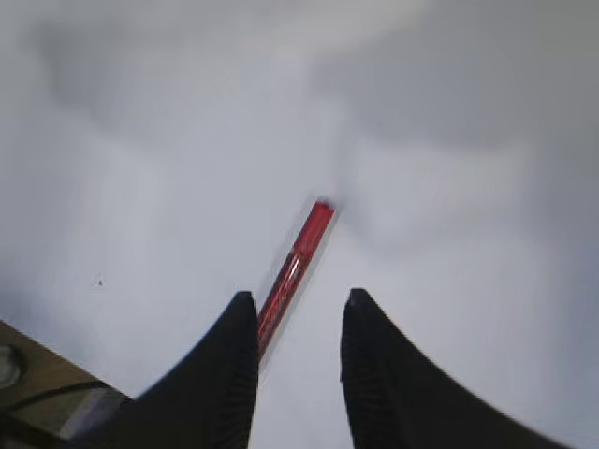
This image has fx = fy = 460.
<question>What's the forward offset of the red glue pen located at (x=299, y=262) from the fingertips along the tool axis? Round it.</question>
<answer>about 6 in</answer>
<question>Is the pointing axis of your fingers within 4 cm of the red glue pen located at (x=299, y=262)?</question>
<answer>no</answer>
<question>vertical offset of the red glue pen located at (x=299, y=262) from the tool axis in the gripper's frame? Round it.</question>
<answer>down: 3 in</answer>
